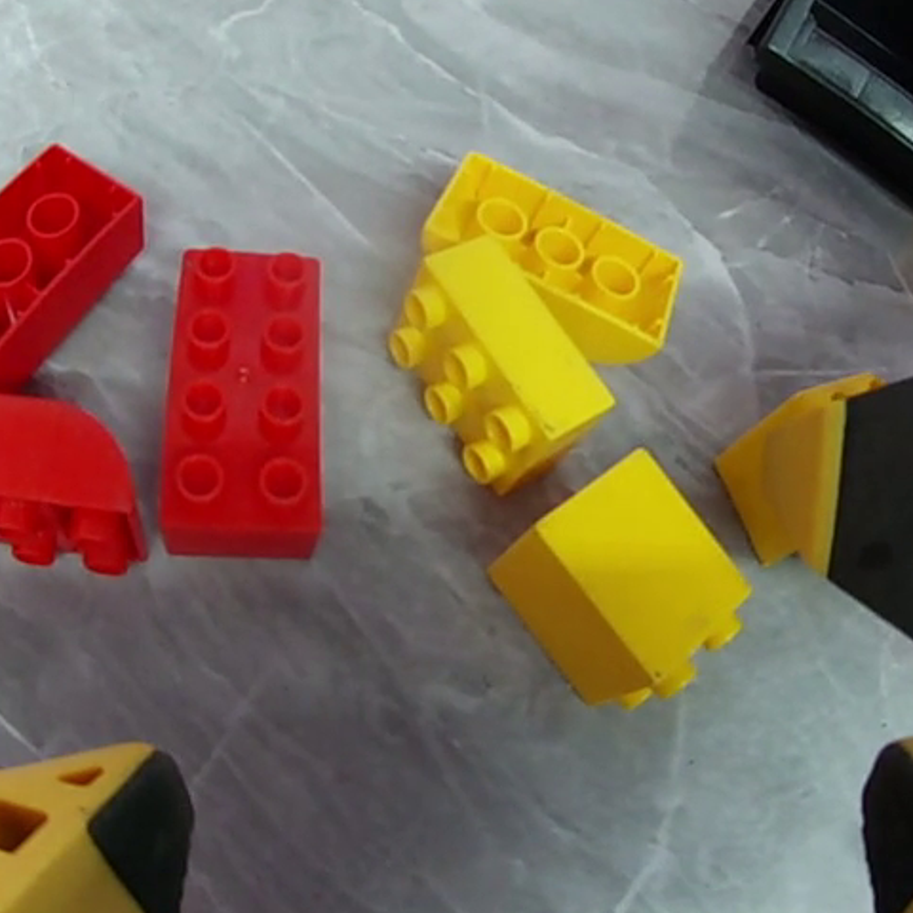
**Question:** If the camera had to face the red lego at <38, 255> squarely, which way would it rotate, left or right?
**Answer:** left

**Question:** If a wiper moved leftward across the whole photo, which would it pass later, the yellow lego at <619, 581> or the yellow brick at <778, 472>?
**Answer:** the yellow lego

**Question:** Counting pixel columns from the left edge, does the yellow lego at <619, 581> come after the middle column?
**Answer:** yes

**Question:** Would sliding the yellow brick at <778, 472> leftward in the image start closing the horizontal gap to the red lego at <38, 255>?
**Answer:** yes

